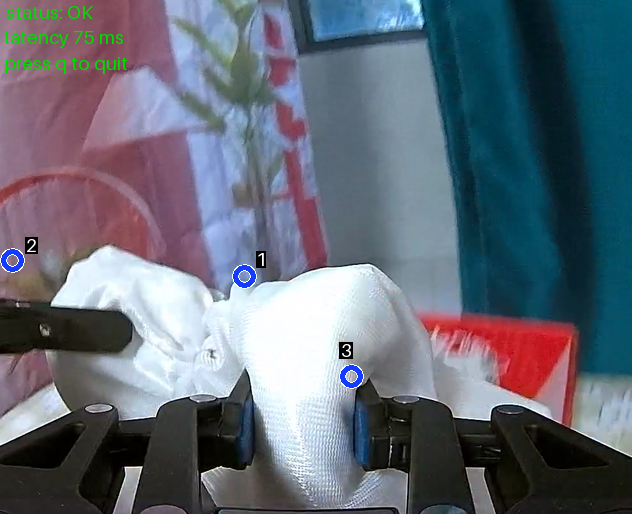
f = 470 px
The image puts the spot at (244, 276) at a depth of 1.008 m.
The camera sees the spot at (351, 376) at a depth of 0.109 m.
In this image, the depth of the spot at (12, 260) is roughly 0.579 m.
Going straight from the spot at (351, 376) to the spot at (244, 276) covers 0.914 m.
